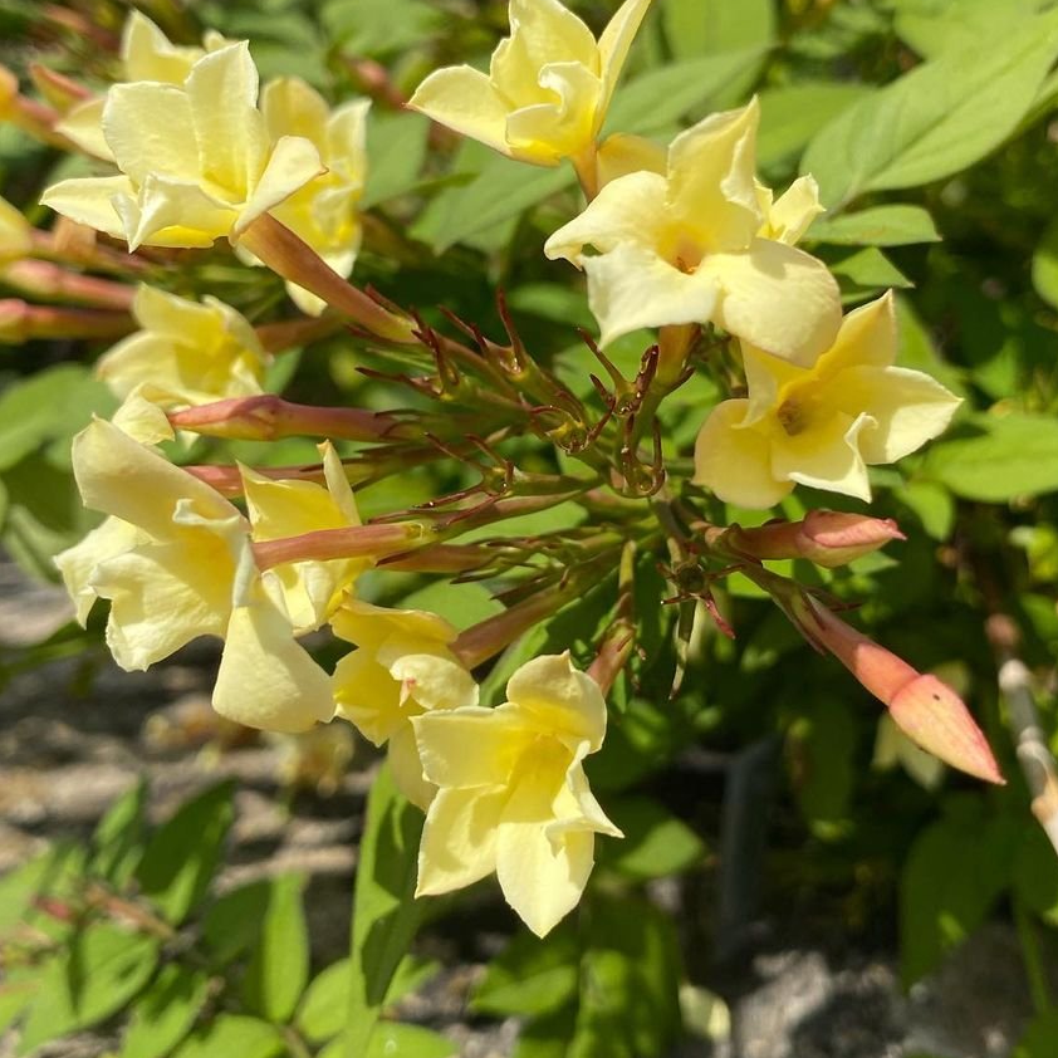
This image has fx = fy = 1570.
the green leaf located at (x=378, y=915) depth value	16cm.
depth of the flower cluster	16cm.
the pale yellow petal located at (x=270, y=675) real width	1cm.
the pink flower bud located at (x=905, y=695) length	2cm.
